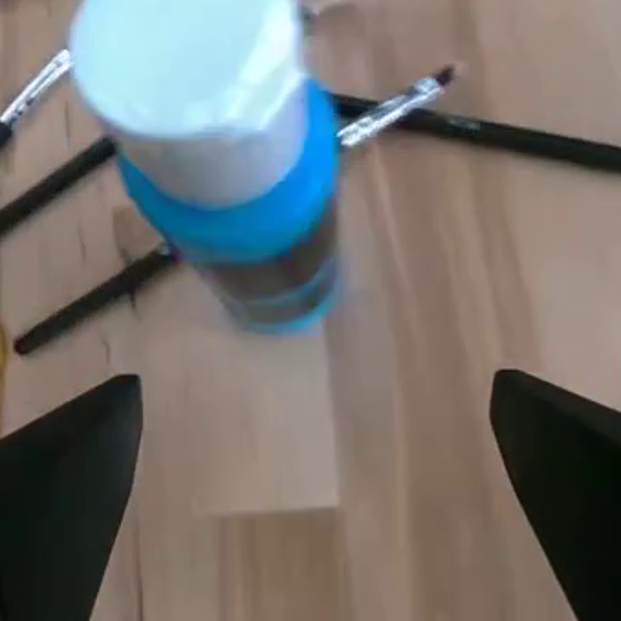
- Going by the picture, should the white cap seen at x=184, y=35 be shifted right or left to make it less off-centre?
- Right
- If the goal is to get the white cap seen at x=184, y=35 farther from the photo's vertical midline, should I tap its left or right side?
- Right
